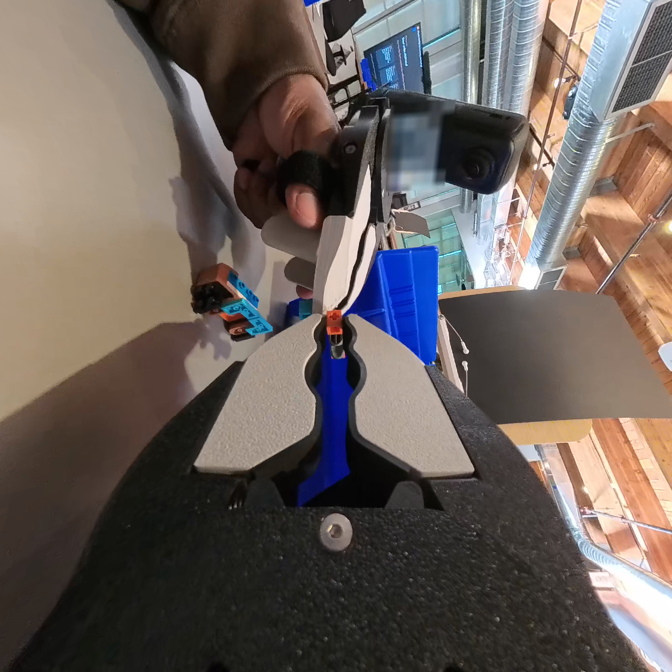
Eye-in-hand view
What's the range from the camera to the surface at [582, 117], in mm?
about 2449 millimeters
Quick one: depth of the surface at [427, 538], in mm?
about 49 millimeters
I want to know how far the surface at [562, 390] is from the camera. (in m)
about 0.541 meters
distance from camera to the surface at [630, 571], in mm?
about 3524 millimeters
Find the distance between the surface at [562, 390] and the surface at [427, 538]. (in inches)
about 25.6 inches
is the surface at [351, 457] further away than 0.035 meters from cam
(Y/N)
Y
